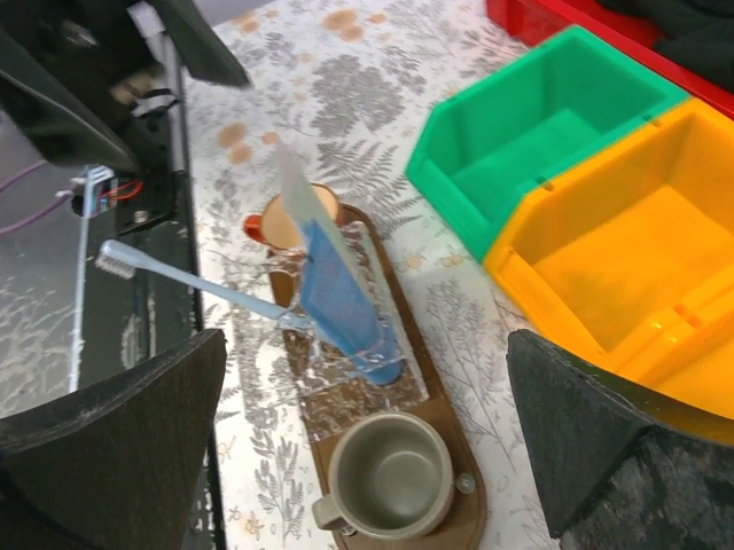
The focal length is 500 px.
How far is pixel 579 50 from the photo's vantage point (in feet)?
1.328

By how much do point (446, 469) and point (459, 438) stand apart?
62mm

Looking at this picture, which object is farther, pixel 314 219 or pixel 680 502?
pixel 314 219

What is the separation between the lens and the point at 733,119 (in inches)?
13.01

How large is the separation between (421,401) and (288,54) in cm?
50.0

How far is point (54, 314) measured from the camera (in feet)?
1.649

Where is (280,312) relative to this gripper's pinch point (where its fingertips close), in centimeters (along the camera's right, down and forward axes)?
(-5.3, 0.3, 15.9)

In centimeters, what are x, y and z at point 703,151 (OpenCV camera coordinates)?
(23.7, -8.7, 34.6)

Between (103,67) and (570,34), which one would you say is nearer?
(103,67)

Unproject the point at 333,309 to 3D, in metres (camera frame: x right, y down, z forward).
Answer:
(-0.016, 0.017, 0.238)

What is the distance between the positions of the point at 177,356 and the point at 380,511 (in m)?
0.213

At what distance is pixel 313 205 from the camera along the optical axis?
9.84 inches

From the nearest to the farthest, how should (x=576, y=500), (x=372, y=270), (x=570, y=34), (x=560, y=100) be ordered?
(x=576, y=500)
(x=372, y=270)
(x=570, y=34)
(x=560, y=100)

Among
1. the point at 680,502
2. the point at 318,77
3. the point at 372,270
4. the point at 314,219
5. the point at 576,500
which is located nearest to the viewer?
the point at 680,502

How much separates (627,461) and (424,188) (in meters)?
0.359

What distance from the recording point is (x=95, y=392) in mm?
95

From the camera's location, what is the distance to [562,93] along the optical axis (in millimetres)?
447

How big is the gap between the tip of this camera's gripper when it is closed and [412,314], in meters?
0.224

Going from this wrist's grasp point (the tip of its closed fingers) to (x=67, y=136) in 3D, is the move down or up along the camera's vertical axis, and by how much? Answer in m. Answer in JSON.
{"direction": "up", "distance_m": 0.100}

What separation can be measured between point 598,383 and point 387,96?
0.500 meters

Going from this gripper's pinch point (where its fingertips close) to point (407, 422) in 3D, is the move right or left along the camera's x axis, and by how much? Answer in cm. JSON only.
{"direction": "right", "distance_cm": 2.3}

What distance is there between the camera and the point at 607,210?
38.2 centimetres

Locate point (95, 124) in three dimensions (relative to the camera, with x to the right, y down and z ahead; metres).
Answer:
(-0.145, -0.081, 0.265)

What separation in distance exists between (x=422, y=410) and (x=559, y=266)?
0.159m

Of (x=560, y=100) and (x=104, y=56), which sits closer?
(x=104, y=56)

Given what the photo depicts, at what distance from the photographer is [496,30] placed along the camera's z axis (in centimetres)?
55.7

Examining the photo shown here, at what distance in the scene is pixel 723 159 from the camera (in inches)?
13.15
